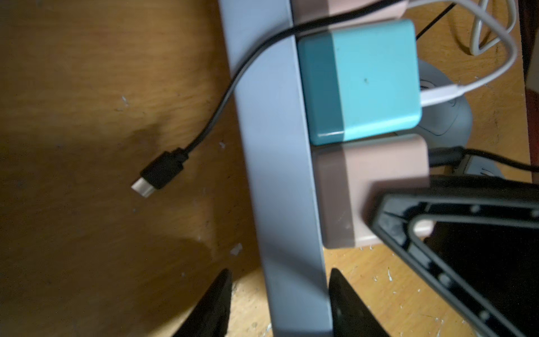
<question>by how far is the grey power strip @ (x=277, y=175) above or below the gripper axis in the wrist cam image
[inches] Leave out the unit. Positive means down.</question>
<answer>-2.1</answer>
